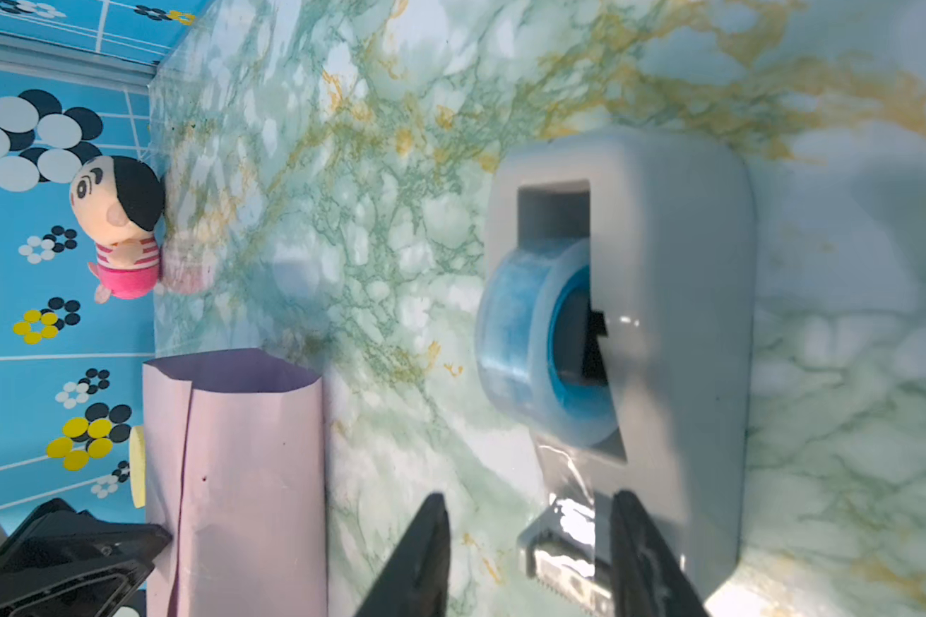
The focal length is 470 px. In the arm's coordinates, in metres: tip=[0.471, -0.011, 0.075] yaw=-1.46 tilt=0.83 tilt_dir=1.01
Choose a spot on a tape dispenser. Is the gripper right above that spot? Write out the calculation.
Tape dispenser: pixel (613, 331)
Going straight down, the gripper lands at: (598, 470)
Error right in the image ≈ 0.012 m
Error up in the image ≈ 0.035 m
Image right, in the arm's axes = (cos(yaw), sin(yaw)) = (cos(-1.46), sin(-1.46)) = (0.111, -0.994)
Image up, in the arm's axes = (-sin(yaw), cos(yaw)) = (0.994, 0.111)
Move = error right × image right + error up × image up = 0.012 × (0.111, -0.994) + 0.035 × (0.994, 0.111) = (0.036, -0.008) m
New position = tip + move = (0.471, -0.011) + (0.036, -0.008) = (0.507, -0.019) m
Distance to move = √(0.036² + (-0.008)²) = 0.037 m
Lined up (within 0.02 m)? 0.037 ≥ 0.02, so no
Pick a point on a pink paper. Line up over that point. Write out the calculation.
Pink paper: pixel (236, 592)
Going straight down, the gripper lands at: (598, 470)
Error right in the image ≈ -0.236 m
Error up in the image ≈ -0.129 m
Image right, in the arm's axes = (cos(yaw), sin(yaw)) = (cos(-1.46), sin(-1.46)) = (0.111, -0.994)
Image up, in the arm's axes = (-sin(yaw), cos(yaw)) = (0.994, 0.111)
Move = error right × image right + error up × image up = -0.236 × (0.111, -0.994) + (-0.129) × (0.994, 0.111) = (-0.154, 0.220) m
New position = tip + move = (0.471, -0.011) + (-0.154, 0.220) = (0.317, 0.209) m
Distance to move = √((-0.154)² + 0.220²) = 0.269 m
Lined up before the move (within 0.02 m)? 0.269 ≥ 0.02, so no
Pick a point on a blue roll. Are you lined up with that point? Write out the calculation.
Blue roll: pixel (542, 272)
Going straight down, the gripper lands at: (598, 470)
Error right in the image ≈ -0.002 m
Error up in the image ≈ 0.046 m
Image right, in the arm's axes = (cos(yaw), sin(yaw)) = (cos(-1.46), sin(-1.46)) = (0.111, -0.994)
Image up, in the arm's axes = (-sin(yaw), cos(yaw)) = (0.994, 0.111)
Move = error right × image right + error up × image up = -0.002 × (0.111, -0.994) + 0.046 × (0.994, 0.111) = (0.046, 0.007) m
New position = tip + move = (0.471, -0.011) + (0.046, 0.007) = (0.517, -0.004) m
Distance to move = √(0.046² + 0.007²) = 0.047 m
Lined up (within 0.02 m)? 0.047 ≥ 0.02, so no
